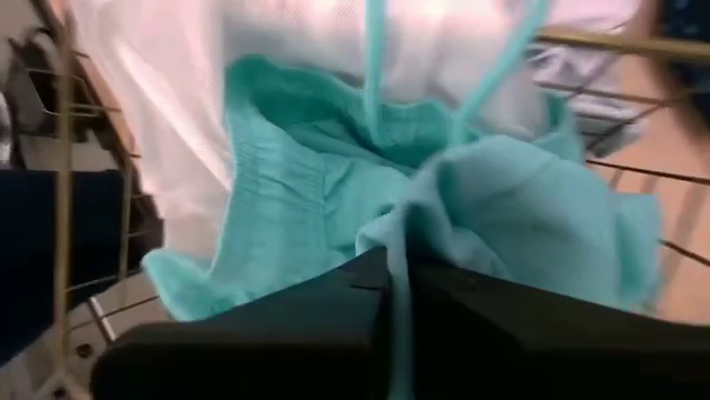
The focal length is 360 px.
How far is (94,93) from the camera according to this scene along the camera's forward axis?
33.0 cm

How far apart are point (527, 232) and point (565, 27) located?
5.42 inches

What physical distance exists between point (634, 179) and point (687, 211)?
0.106 feet

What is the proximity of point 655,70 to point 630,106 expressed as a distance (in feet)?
0.068

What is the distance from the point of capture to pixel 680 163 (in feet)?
0.652

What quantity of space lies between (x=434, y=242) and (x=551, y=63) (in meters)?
0.132

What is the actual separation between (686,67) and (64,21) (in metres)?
0.474

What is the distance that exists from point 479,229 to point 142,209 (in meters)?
0.329

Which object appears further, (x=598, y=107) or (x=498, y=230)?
(x=598, y=107)

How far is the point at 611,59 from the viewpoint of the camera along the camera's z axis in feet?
0.648

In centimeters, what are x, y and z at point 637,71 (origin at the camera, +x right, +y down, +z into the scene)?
(15.6, -7.3, 19.9)

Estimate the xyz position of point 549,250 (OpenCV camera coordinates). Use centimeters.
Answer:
(5.2, 1.3, 9.7)

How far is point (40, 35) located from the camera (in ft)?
1.102

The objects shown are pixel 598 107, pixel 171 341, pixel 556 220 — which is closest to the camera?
pixel 171 341

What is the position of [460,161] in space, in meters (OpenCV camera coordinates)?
(0.028, -0.011, 0.096)

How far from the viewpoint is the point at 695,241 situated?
0.202 meters

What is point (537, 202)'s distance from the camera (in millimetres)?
97

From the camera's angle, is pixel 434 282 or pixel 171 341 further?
pixel 434 282

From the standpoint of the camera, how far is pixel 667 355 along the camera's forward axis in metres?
0.036

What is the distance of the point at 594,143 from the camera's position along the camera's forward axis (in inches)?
7.00

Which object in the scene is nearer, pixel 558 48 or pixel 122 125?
pixel 558 48

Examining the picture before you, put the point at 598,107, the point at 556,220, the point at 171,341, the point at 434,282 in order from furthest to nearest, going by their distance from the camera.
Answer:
the point at 598,107
the point at 556,220
the point at 434,282
the point at 171,341

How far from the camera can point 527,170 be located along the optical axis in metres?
0.097
